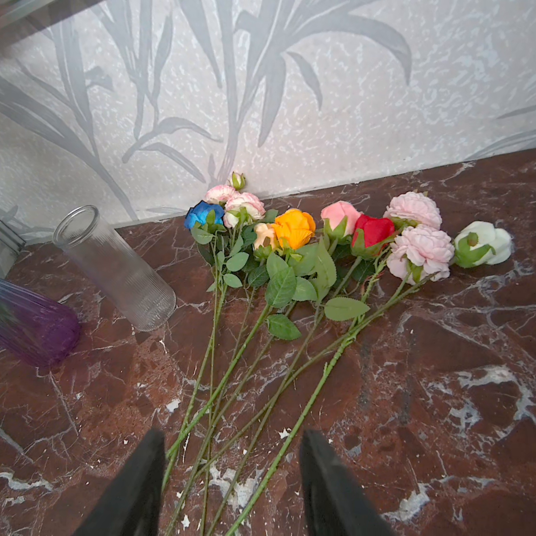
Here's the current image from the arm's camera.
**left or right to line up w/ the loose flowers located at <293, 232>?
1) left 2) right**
2)

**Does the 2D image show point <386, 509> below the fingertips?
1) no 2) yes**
2)

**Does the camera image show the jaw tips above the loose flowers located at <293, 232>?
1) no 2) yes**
1)

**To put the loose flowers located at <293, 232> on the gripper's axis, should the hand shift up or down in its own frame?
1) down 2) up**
1)

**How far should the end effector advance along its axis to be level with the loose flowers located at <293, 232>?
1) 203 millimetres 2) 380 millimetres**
2)

